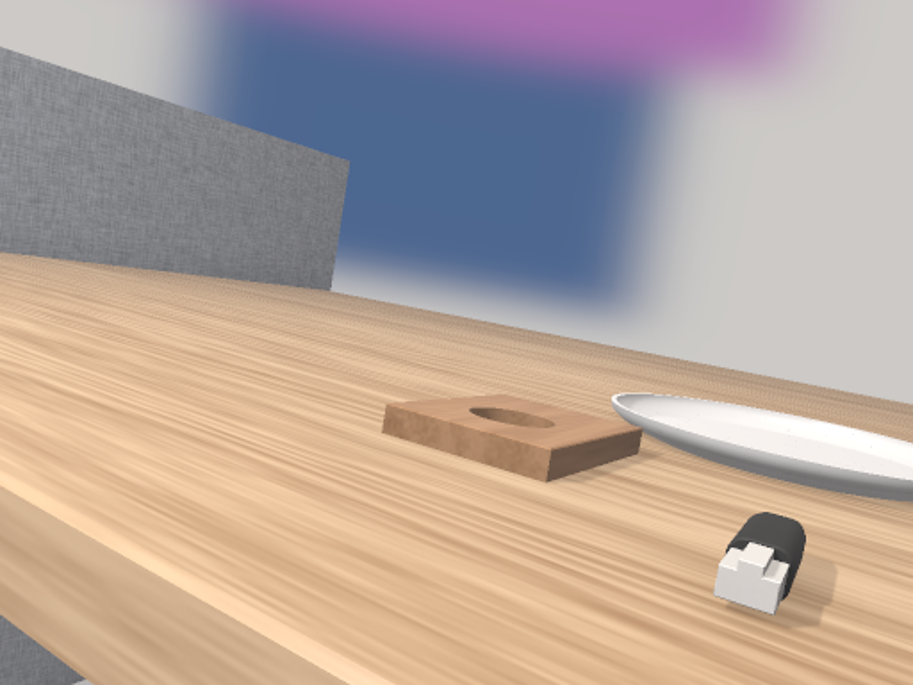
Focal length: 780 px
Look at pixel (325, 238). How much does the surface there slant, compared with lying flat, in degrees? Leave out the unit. 90
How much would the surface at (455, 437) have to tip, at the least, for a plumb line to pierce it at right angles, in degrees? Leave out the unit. 90
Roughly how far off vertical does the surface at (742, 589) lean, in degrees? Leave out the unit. 0
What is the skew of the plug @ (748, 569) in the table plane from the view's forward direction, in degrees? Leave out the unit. 28
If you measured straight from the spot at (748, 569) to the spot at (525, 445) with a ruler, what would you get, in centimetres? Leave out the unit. 9.7
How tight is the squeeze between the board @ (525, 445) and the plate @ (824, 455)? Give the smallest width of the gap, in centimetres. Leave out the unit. 1.1
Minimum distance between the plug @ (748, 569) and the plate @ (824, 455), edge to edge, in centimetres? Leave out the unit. 9.6
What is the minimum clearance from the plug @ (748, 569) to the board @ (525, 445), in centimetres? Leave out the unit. 6.1
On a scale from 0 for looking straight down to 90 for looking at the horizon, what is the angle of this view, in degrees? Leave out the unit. 86
